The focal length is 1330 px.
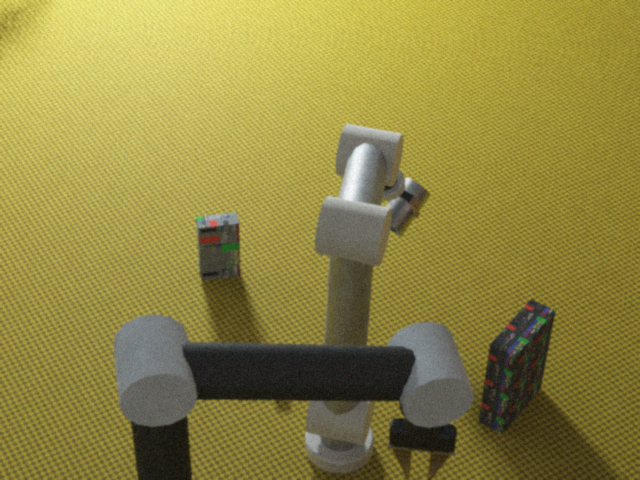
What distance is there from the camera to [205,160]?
10.952ft

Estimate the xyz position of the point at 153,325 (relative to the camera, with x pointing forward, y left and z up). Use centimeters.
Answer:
(184.1, 23.1, -11.9)

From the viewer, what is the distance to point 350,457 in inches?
101.93

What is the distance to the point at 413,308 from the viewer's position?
2954 mm

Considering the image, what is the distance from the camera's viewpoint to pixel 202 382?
1.828 meters

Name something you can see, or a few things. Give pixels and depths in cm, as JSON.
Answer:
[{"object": "box", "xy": [218, 246], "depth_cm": 295.0}]

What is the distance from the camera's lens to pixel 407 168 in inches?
131.07

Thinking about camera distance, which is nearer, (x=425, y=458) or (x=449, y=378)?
(x=449, y=378)

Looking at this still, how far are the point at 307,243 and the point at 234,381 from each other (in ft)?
4.224

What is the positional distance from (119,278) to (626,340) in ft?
3.726

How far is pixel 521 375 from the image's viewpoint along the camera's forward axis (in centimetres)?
262.0

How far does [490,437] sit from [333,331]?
1.551ft

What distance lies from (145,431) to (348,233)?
56.8 centimetres

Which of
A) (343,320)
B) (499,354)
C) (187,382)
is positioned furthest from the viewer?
(499,354)

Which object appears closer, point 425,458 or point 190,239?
point 425,458

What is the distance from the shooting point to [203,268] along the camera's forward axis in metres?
2.985

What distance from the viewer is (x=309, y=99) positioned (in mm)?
3544

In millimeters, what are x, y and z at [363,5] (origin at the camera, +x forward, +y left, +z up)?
(3904, -128, 690)
